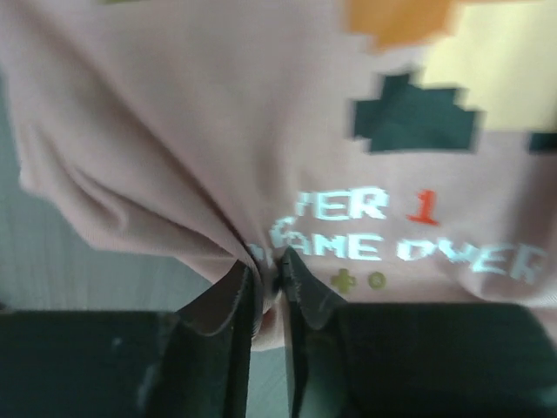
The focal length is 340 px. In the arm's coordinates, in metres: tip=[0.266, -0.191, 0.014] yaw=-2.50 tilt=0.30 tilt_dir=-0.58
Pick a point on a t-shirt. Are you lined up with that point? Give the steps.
T-shirt: at (374, 137)
Spot straight below the gripper: (271, 252)
Error right in the picture: about 0.035 m
Error up in the picture: about 0.056 m
Picture right, in the arm's axes = (cos(yaw), sin(yaw)) = (cos(-2.50), sin(-2.50)) = (-0.801, -0.598)
Picture up, in the arm's axes = (-sin(yaw), cos(yaw)) = (0.598, -0.801)
Move = error right * picture right + error up * picture up = 0.035 * (-0.801, -0.598) + 0.056 * (0.598, -0.801) = (0.005, -0.066) m
Target = tip + move = (0.266, -0.191) + (0.005, -0.066) = (0.271, -0.257) m
Length of the move = sqrt(0.005^2 + (-0.066)^2) = 0.066 m
Lined up (within 0.02 m)? 0.066 >= 0.02, so no
